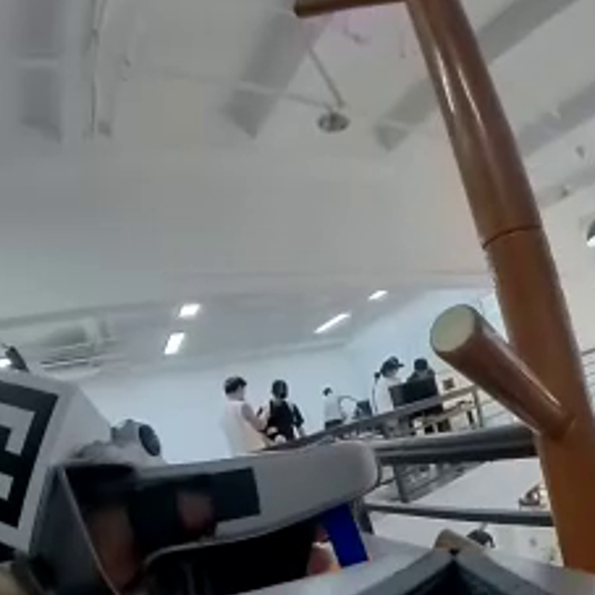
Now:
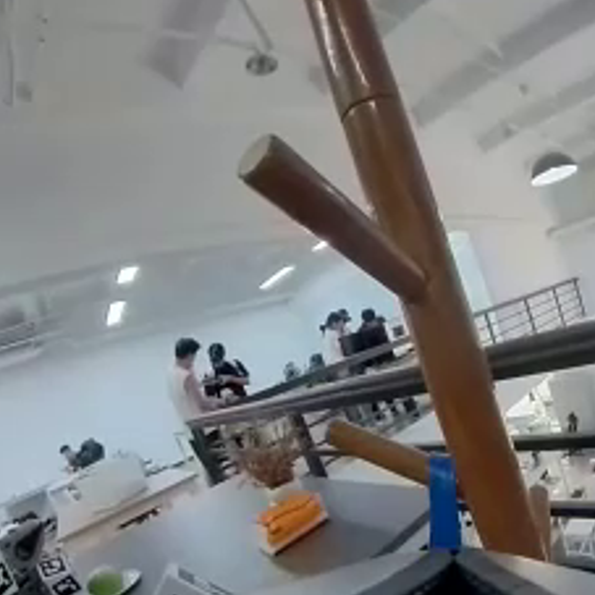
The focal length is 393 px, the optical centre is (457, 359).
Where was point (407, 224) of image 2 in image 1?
[548, 361]
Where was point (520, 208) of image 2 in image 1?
[573, 266]
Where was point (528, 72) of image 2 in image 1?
[584, 134]
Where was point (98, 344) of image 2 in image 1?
[155, 370]
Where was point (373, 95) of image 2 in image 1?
[518, 226]
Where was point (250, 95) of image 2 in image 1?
[320, 151]
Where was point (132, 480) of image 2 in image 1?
hidden
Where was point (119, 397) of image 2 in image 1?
[172, 422]
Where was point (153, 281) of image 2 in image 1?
[213, 318]
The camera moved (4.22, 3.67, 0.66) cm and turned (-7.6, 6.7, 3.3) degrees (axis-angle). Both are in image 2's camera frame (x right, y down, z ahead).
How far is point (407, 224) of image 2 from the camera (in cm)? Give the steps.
Match in image 1: (548, 361)
Lens distortion: small
Corrected for the turn = (548, 361) rotated by (7.6, -6.7, -3.3) degrees = (500, 305)
Shift in x = 500 - 407 = 93 px
Pixels from centre = 500 - 457 = 43 px
Depth = (focal length * move right - pixels from centre * move ahead) / shift = (393 * 4.22 - 43 * 0.66) / 93 = (1658.46 - 28.38) / 93 = 1630.08 / 93 = 17.5 cm
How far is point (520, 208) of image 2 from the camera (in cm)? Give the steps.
Match in image 1: (573, 266)
Lens distortion: too large to triangulate
Estimated depth: about 591.0 cm
